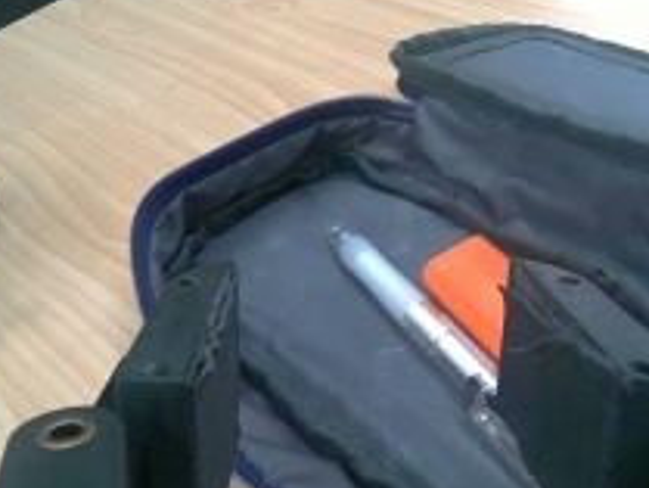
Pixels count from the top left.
Please report the distance between the lens and the eraser at [470, 281].
Answer:
Roughly 20 cm.
Estimate how far the spot at [312, 359] lies from the eraser at [470, 281] in the physical scene.
Answer:
Roughly 5 cm.
In this picture, how far from the camera is the silver pen at [414, 312]?
Answer:
Roughly 21 cm.
In three-dimensional space, how far apart are the spot at [212, 206] and the spot at [622, 141]?
Answer:
Roughly 14 cm.
Does the spot at [504, 60] or the spot at [175, 436] sit farther from the camera?
Answer:
The spot at [504, 60].
Would you say the spot at [312, 359] or the spot at [212, 206] is farther from the camera?
Answer:
The spot at [212, 206].
